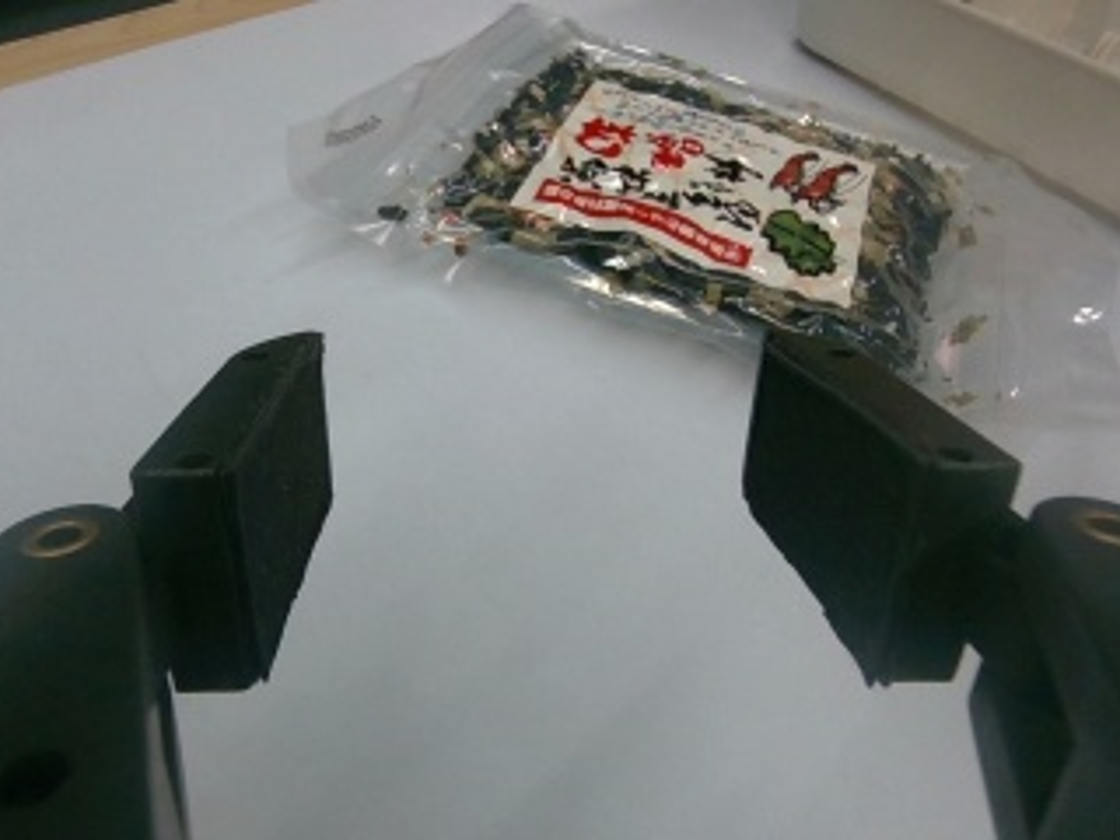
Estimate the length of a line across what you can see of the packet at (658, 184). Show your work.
Actual size ≈ 25.3 cm
Endpoints: (361, 98), (1030, 292)
Size in pixels = √((1030 − 361)² + (292 − 98)²) = 697 px
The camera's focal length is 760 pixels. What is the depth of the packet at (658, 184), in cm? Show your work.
Distance from the camera = focal length × actual size ÷ size in pixels = 760 × 25.3 ÷ 697 = 27.6 cm
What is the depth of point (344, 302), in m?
0.25
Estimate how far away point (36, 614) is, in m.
0.06
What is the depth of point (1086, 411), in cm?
22.8
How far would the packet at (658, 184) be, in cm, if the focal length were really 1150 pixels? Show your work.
Distance from the camera = focal length × actual size ÷ size in pixels = 1150 × 25.3 ÷ 697 = 41.7 cm
